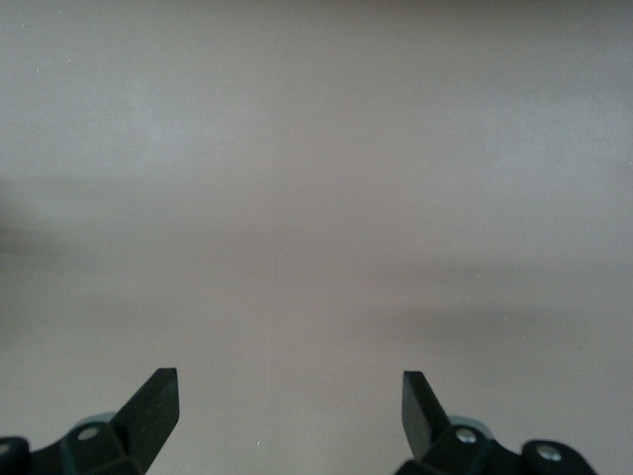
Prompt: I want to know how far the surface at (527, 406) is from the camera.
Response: 59.7 cm

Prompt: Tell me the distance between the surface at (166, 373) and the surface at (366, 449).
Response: 56.5 cm

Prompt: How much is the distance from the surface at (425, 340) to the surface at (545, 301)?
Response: 18.9 cm

